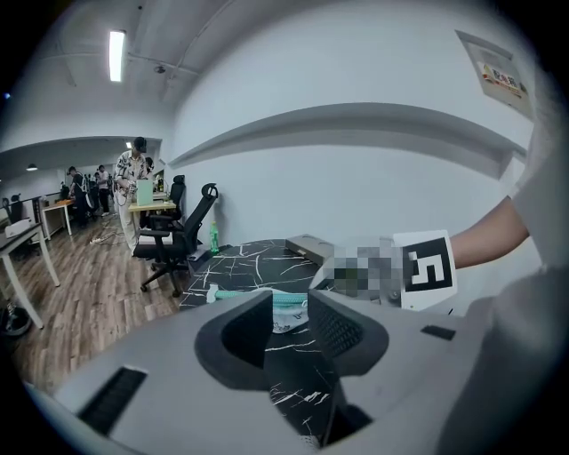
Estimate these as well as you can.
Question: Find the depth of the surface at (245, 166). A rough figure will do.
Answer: That's 108 centimetres.

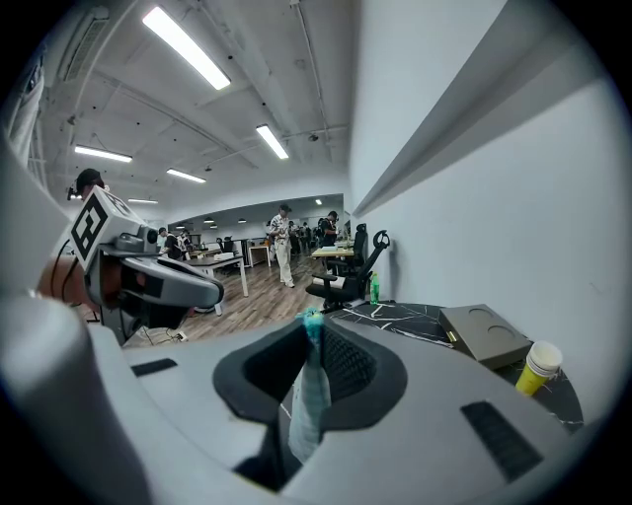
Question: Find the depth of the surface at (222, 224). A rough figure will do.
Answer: That's 483 centimetres.

